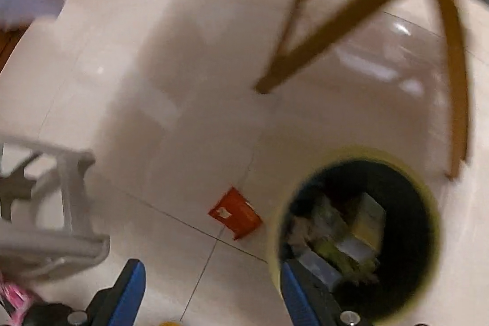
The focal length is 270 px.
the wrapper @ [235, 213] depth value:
58.3 centimetres.
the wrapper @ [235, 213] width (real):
7.1 centimetres.
